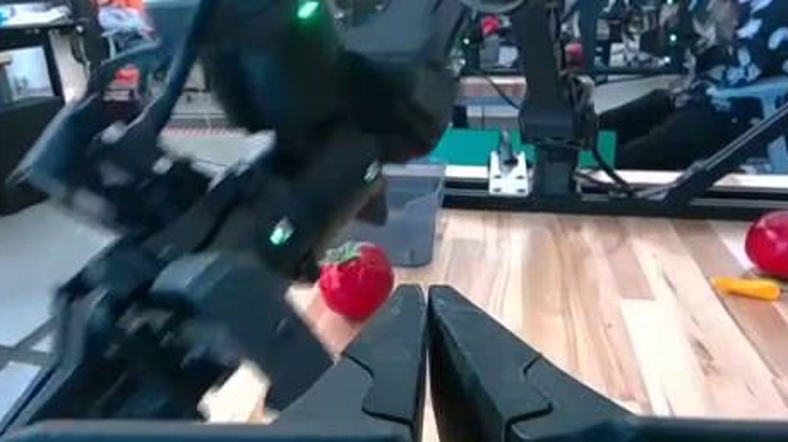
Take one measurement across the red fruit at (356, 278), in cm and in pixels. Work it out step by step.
Physical span ≈ 6.6 cm
Edges: (339, 313), (373, 245)
Apparent span = √((373 - 339)² + (313 - 245)²) = 76 px
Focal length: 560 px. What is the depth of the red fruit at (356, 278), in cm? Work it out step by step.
Distance from the camera = focal length · physical span / apparent span = 560 · 6.6 / 76 = 48.6 cm
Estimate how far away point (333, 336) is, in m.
0.48
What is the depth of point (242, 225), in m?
0.22
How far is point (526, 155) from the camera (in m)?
0.85
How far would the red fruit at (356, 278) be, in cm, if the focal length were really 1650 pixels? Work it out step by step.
Distance from the camera = focal length · physical span / apparent span = 1650 · 6.6 / 76 = 143.3 cm
